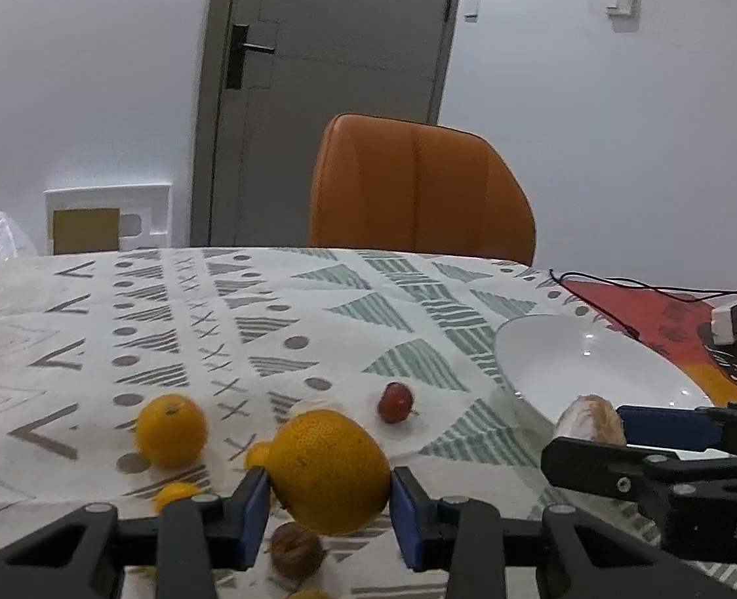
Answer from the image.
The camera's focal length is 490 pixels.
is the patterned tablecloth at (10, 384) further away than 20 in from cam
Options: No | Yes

No

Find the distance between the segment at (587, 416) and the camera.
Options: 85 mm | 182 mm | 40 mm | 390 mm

182 mm

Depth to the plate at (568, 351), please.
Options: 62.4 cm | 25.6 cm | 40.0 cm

40.0 cm

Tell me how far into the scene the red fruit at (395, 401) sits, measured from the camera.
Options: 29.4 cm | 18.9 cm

29.4 cm

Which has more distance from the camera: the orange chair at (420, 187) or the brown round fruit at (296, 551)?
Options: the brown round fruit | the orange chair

the orange chair

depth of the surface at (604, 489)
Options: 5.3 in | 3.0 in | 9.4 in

5.3 in

